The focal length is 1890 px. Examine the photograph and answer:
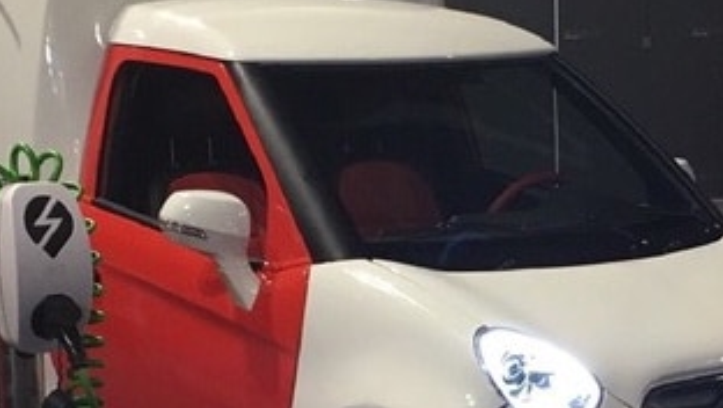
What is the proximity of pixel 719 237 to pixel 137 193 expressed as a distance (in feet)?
4.87

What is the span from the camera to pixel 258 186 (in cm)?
468

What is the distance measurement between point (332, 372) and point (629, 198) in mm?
1102

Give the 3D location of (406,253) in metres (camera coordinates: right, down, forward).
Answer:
(0.10, 0.11, 4.34)

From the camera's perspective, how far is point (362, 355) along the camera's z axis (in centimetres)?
414

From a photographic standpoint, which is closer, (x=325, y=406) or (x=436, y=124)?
(x=325, y=406)

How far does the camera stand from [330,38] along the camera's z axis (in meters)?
4.74

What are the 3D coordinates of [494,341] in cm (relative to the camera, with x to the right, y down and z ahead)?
(28, 29, 399)

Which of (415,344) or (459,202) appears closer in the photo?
(415,344)

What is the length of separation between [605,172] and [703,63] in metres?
9.37

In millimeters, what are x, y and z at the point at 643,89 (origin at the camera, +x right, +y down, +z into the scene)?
(2114, -861, 14154)

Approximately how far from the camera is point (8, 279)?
330 cm

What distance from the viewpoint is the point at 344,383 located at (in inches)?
164

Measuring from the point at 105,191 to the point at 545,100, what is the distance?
1.20 meters

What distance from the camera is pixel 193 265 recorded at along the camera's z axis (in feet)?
14.9

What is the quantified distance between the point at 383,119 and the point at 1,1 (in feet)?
3.60

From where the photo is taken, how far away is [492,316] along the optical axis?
13.3 ft

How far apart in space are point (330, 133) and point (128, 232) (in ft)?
1.90

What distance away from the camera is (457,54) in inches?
190

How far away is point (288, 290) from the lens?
4.33m
